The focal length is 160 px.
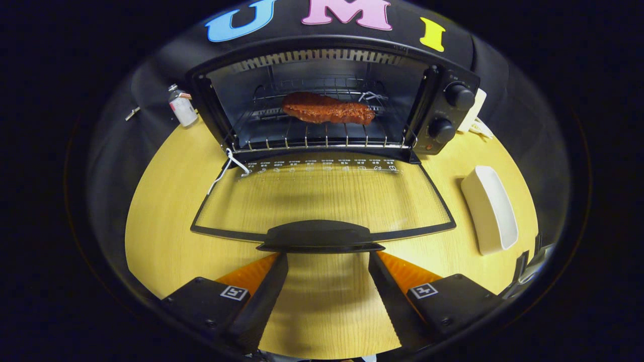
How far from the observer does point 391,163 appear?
0.227 metres

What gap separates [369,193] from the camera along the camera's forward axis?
0.201 metres

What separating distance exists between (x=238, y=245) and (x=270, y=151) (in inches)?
5.57

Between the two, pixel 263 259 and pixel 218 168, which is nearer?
pixel 263 259

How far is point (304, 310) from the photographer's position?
0.410 ft

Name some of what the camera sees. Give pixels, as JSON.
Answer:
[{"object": "white cord", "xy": [240, 164]}, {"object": "small bottle", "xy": [181, 106]}, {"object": "white dish", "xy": [490, 208]}, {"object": "wire rack", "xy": [322, 138]}, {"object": "bench", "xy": [166, 236]}, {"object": "toaster oven", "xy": [332, 100]}]

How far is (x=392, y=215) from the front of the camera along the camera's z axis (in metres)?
0.183

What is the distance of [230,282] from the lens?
0.256 feet

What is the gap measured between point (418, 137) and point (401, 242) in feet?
0.499

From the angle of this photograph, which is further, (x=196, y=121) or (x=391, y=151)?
(x=196, y=121)

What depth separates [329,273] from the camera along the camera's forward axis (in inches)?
5.93

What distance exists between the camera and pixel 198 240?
16.3 cm

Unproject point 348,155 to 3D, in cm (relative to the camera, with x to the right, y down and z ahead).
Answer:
(3.2, -5.5, 23.6)

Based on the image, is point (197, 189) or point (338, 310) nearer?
point (338, 310)

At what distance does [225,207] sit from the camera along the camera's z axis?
190 mm

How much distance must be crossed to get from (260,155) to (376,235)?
0.608ft

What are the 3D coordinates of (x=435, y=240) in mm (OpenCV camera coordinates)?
(134, 74, 162)

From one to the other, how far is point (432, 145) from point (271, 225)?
246 mm
